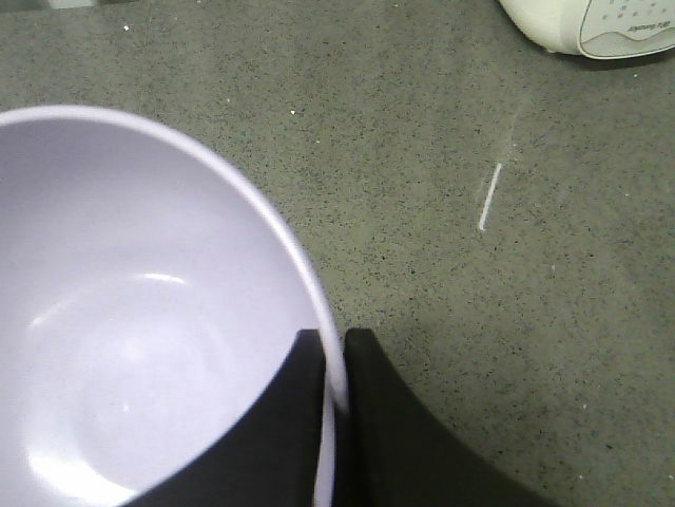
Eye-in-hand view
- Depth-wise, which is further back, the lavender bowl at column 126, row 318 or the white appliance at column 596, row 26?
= white appliance
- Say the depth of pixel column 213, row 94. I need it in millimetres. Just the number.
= 549
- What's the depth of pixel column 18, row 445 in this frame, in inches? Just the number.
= 6.1
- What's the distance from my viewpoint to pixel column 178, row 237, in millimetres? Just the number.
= 159
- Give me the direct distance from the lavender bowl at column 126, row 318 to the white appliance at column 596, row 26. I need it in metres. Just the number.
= 0.518
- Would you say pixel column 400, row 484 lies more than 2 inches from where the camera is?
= yes
